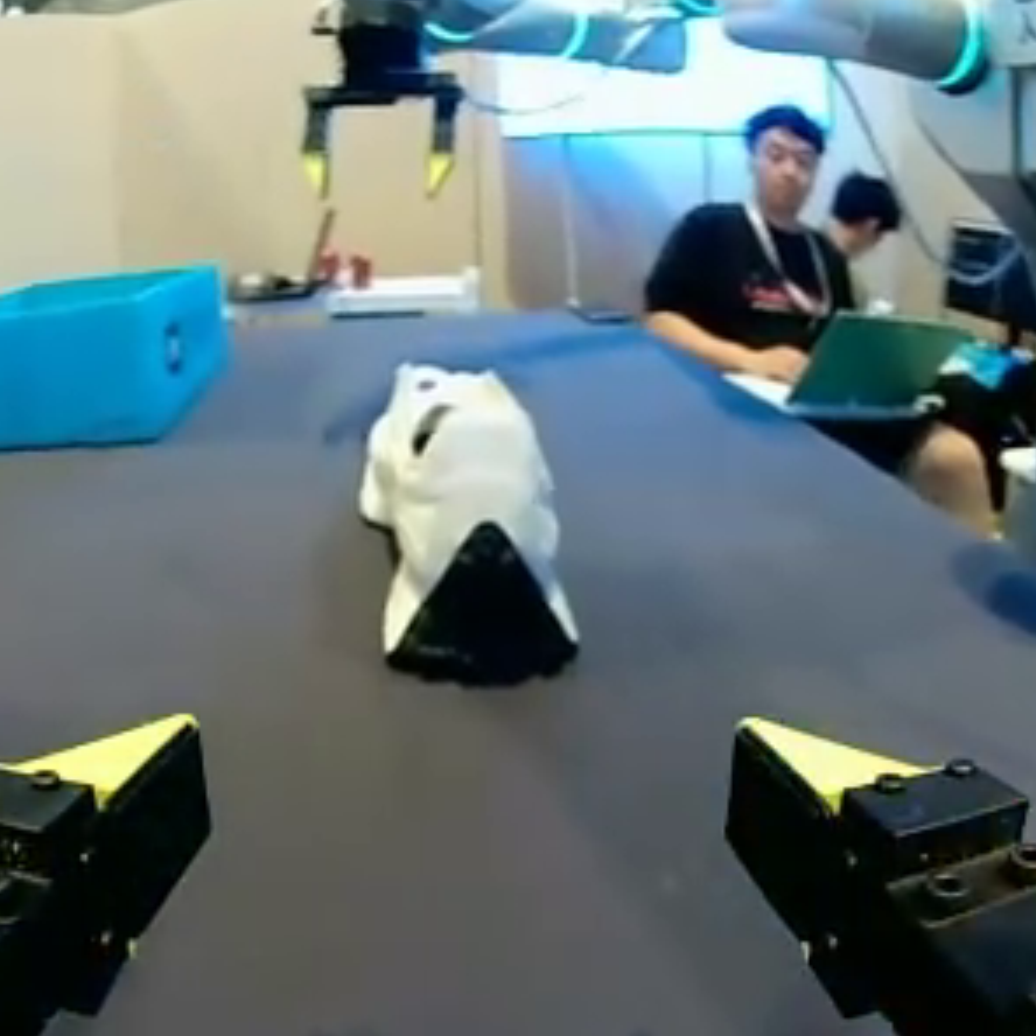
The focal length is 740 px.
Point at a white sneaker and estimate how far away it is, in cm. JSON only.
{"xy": [460, 488], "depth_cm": 31.6}
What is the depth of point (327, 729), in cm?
29.8
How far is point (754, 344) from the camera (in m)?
1.603
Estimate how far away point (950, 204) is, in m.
2.257
